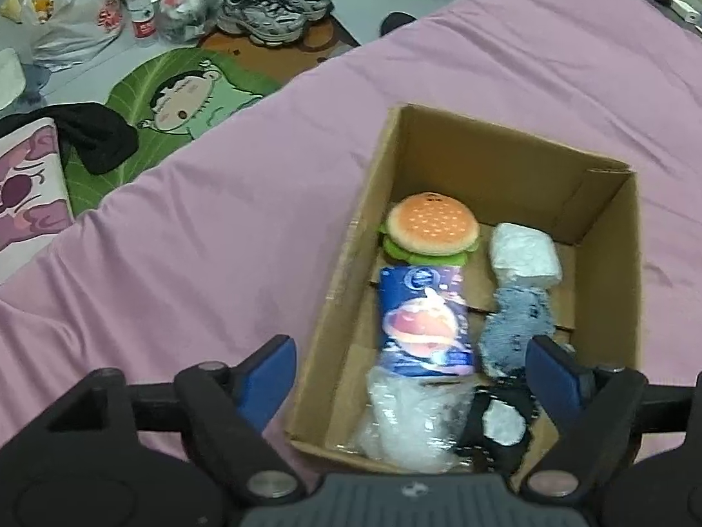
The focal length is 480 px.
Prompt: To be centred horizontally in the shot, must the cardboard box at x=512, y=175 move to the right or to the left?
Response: Left.

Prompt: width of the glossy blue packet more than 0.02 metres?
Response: Yes.

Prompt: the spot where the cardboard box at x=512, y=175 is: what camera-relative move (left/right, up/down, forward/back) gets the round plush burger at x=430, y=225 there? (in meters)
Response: 0.054 metres to the right, then 0.032 metres up, then 0.000 metres back.

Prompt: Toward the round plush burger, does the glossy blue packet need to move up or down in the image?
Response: Up.

